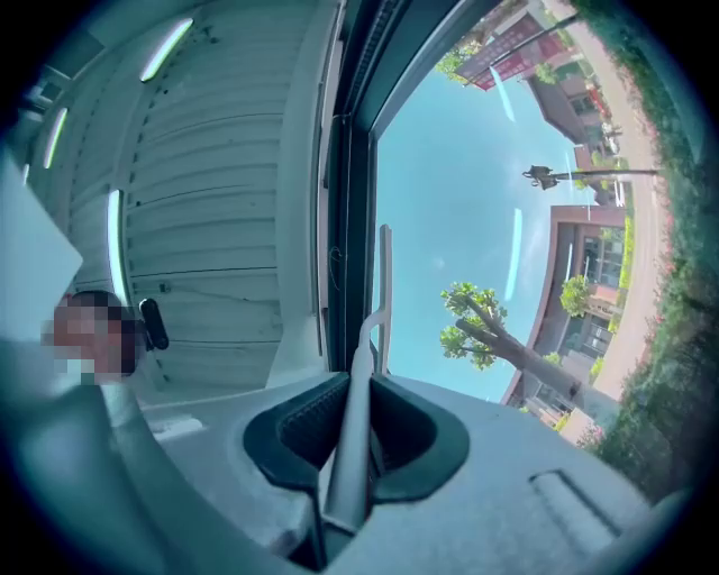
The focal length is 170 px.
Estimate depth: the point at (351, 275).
424 mm

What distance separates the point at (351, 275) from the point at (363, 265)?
47 mm

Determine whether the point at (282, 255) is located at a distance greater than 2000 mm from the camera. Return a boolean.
False

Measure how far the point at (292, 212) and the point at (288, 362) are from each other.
944 mm

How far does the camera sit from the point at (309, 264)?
1100 mm

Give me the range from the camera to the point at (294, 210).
1055 mm

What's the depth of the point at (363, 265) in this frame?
445 mm

